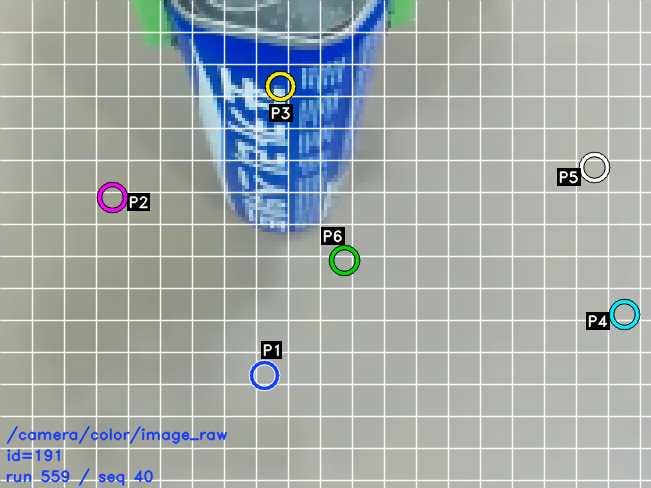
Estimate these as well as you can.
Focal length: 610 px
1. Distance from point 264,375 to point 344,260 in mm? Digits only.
57
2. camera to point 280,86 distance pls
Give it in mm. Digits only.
122
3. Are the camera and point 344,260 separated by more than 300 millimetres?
no
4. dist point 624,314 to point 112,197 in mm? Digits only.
235
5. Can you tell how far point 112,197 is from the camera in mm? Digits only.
241
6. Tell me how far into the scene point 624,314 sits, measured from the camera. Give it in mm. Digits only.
262
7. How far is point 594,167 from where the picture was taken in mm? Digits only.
271
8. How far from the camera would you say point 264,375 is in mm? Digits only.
238
